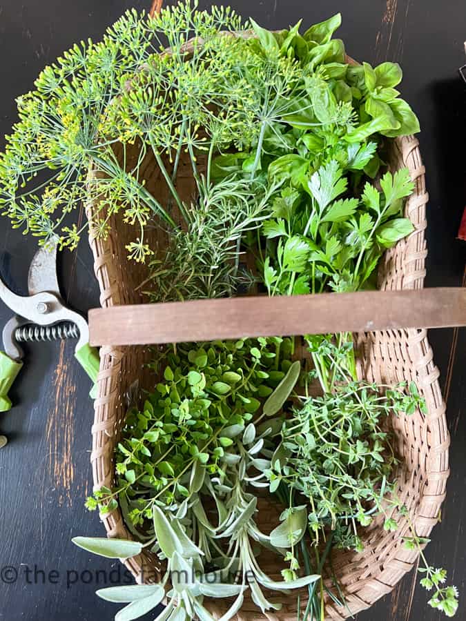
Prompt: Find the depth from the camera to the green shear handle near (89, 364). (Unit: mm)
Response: 651 mm

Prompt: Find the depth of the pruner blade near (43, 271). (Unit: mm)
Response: 659 mm

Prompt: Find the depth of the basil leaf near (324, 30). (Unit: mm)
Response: 579 mm

